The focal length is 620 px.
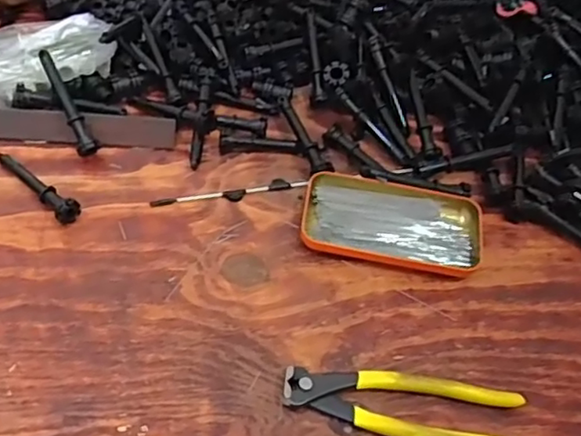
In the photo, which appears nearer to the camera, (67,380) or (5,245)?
(67,380)

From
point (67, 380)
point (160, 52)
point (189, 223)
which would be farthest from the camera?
point (160, 52)

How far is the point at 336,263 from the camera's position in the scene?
50.8 centimetres

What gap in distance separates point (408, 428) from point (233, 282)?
16.7 cm

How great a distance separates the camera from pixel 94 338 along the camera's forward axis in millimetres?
439

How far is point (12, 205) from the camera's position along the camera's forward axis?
50.5 cm

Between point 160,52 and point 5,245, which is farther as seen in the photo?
point 160,52

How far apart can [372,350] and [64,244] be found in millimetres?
254

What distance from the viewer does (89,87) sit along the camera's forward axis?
0.578 metres

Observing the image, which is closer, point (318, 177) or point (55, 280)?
point (55, 280)

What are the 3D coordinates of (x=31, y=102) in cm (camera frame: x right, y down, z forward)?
(-22.8, -10.2, 54.4)

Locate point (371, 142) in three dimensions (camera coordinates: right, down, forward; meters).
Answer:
(0.075, -0.070, 0.598)

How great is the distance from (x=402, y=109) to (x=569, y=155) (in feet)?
0.515

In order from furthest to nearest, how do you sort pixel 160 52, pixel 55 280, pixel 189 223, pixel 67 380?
pixel 160 52
pixel 189 223
pixel 55 280
pixel 67 380

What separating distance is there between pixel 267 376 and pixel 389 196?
196 millimetres

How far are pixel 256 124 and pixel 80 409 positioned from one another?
289 mm

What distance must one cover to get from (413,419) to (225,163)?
10.78 inches

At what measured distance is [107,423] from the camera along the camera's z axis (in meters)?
0.400

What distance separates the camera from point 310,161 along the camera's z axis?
1.827 ft

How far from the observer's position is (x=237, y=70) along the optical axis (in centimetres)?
61.6

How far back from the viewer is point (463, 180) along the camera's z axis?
57.7cm

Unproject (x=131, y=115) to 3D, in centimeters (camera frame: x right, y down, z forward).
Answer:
(-14.8, -9.5, 58.2)

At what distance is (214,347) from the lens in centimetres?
44.7
